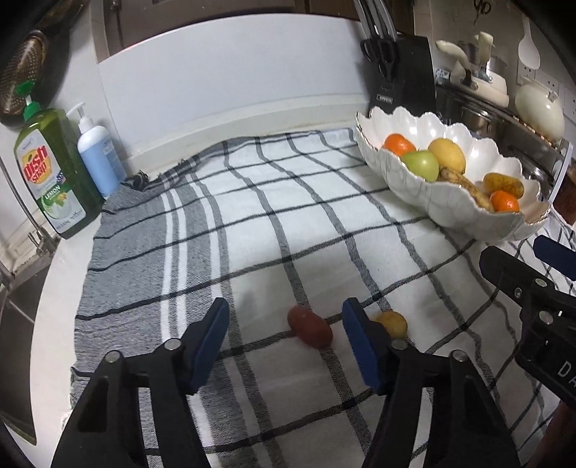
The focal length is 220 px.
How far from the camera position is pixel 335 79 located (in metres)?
0.362

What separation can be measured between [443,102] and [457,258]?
50.0cm

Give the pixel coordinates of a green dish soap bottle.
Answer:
(53, 173)

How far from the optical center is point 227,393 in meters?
0.115

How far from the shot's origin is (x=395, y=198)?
0.227 meters

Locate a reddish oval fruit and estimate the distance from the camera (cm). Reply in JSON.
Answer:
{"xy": [310, 327], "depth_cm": 12.8}

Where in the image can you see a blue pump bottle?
[95,158]

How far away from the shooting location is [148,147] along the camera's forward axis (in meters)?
0.322

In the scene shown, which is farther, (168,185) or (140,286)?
(168,185)

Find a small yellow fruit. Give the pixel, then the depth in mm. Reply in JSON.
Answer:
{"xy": [392, 323], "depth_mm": 122}

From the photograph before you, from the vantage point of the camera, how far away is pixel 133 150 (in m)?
0.313

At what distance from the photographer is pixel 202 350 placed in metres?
0.070

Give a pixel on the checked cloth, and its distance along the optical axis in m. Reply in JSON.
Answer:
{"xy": [288, 223], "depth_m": 0.213}

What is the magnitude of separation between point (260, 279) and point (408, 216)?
0.163m

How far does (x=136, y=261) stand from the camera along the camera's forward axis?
0.197 meters

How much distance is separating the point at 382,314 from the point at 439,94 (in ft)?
1.956

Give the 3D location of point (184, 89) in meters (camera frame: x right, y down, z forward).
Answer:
(-0.174, -0.268, 0.285)

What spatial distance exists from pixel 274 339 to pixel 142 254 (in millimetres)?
168

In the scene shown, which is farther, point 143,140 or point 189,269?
point 143,140

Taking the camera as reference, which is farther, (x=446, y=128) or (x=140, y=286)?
(x=446, y=128)

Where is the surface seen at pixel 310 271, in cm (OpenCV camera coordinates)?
(2.0, 2.2, 17.4)

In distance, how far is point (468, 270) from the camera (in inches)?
6.07
